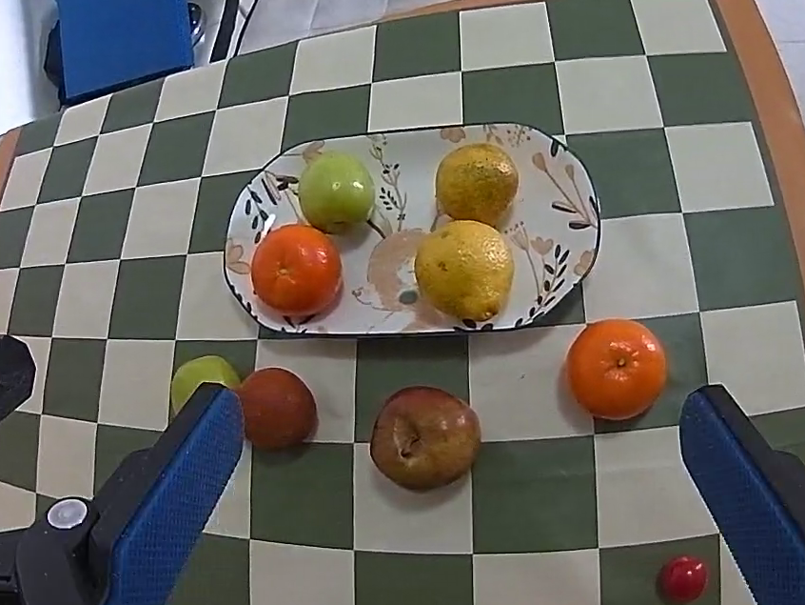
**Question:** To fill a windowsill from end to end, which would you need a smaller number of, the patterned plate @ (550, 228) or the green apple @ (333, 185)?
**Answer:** the patterned plate

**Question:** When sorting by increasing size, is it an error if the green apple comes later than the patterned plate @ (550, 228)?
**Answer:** yes

